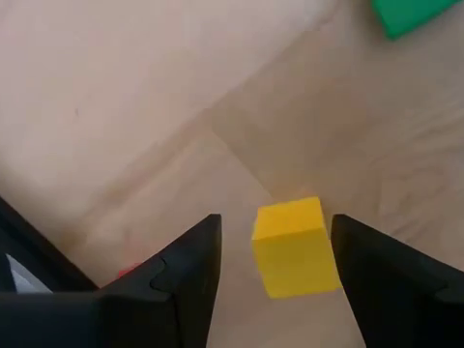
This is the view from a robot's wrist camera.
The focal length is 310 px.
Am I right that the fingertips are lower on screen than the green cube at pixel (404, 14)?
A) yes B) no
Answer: A
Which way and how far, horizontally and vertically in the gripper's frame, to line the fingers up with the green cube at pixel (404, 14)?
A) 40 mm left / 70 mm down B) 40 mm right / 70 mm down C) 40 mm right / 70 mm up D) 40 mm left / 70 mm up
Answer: C
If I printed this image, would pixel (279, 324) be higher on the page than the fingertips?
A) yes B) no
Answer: B
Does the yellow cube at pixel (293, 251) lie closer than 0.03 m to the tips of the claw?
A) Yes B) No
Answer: A
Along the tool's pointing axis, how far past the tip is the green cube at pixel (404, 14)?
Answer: 13 mm
